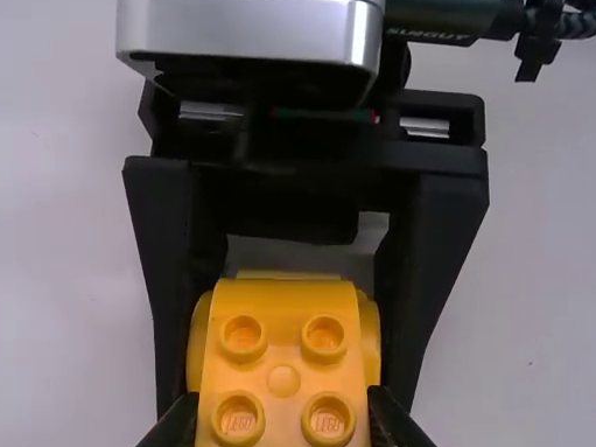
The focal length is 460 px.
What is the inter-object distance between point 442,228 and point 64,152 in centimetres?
19.5

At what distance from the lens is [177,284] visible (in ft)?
0.409

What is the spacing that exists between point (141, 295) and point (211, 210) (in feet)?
0.179

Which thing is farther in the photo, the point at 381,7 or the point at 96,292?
the point at 96,292

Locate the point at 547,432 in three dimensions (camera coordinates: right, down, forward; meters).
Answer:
(0.079, 0.066, 0.142)

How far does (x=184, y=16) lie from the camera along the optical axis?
0.075 m

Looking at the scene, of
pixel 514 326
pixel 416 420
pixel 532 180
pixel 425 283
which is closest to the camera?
pixel 425 283

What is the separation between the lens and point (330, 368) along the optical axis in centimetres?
8.9

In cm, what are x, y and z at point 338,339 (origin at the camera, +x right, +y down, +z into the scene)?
(0.8, 2.4, 9.3)

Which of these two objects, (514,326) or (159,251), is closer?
(159,251)

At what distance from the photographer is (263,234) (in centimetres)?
16.1

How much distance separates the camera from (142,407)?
145 millimetres

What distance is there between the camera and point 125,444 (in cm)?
13.7

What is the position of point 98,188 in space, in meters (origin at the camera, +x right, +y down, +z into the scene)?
(-0.094, -0.016, 0.213)

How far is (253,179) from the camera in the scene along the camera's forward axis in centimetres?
13.3

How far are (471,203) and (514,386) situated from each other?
7.4cm

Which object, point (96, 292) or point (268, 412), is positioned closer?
point (268, 412)

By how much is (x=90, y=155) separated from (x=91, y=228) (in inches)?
1.99

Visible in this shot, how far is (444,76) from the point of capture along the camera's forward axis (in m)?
0.278

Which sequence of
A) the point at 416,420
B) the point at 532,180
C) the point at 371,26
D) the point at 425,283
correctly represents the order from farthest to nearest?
the point at 532,180
the point at 416,420
the point at 425,283
the point at 371,26

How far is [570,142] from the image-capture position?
238mm

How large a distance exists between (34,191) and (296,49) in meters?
0.184

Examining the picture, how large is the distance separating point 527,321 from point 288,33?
0.144 meters
